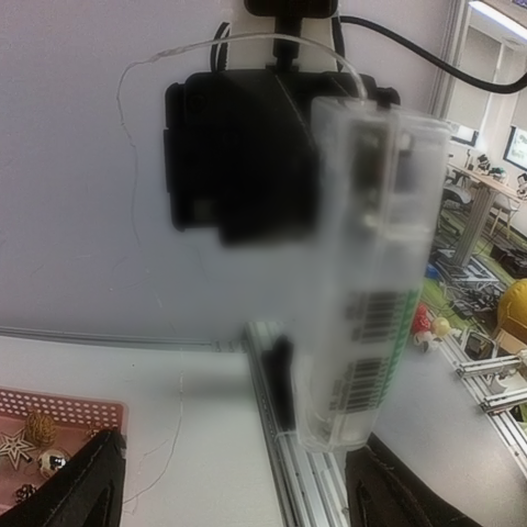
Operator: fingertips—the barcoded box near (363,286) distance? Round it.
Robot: 6 cm in a straight line.
